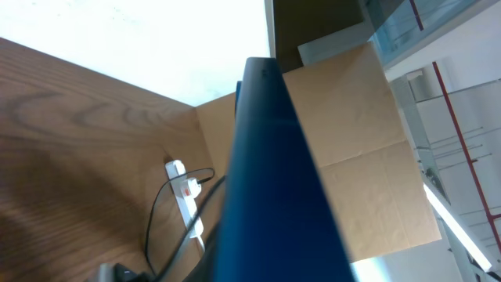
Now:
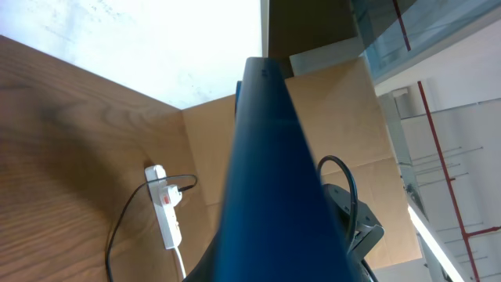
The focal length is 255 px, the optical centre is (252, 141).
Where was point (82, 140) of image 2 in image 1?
[108, 140]
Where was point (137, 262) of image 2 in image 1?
[164, 249]
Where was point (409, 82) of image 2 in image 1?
[422, 64]
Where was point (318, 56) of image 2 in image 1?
[326, 44]
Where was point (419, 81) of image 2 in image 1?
[433, 61]
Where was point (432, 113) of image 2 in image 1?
[449, 93]
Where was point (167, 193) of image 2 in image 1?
[187, 185]
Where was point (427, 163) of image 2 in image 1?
[447, 145]
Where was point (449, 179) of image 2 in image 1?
[471, 161]
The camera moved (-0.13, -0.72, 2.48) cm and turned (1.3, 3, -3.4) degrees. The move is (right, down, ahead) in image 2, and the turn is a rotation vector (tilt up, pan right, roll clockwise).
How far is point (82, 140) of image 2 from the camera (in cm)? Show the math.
Match in image 1: (108, 140)
Lens distortion: small
Without the rotation = (108, 140) rotated by (-1.3, -3, 3.4) degrees = (90, 137)
Disparity in x = 90 - 82 = 8 px, too small to triangulate
Depth: about 43.5 cm
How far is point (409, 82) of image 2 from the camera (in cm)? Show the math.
Match in image 1: (422, 64)
Lens distortion: small
Without the rotation = (422, 64) rotated by (-1.3, -3, 3.4) degrees = (406, 82)
Disparity in x = 406 - 409 = -3 px, too small to triangulate
Depth: about 285.8 cm
